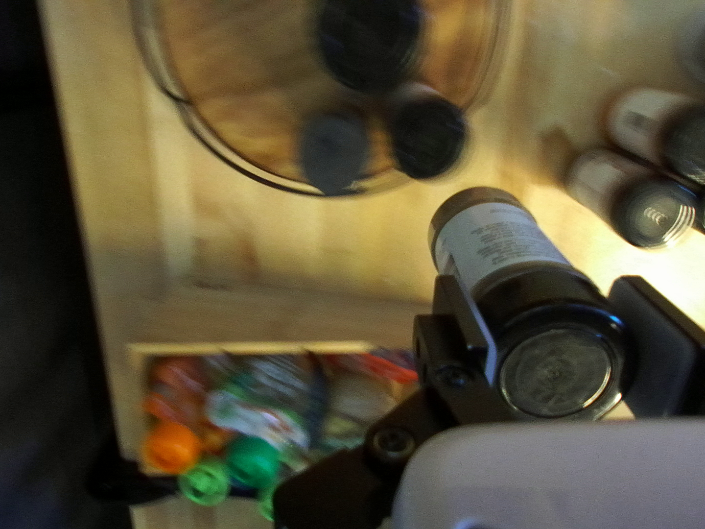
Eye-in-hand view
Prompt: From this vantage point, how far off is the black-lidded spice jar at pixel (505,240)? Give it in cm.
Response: 18.2cm from the camera.

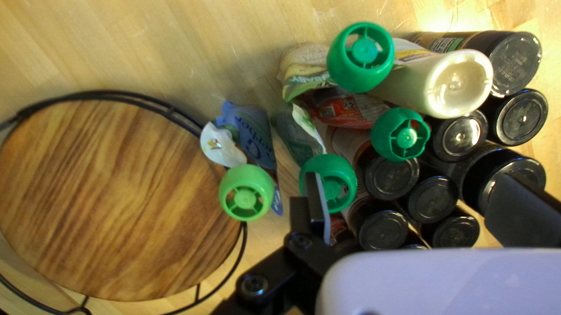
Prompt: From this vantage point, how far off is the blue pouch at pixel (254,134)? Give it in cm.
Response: 24.9cm from the camera.

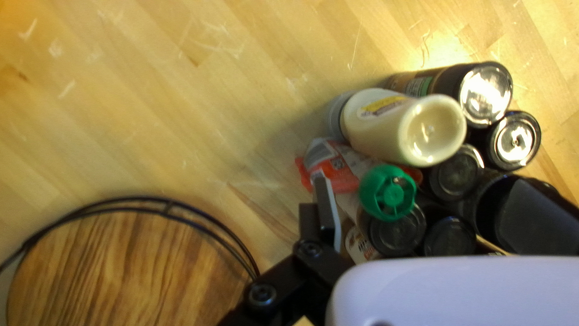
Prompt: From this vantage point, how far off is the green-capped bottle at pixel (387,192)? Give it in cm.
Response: 17.6cm from the camera.

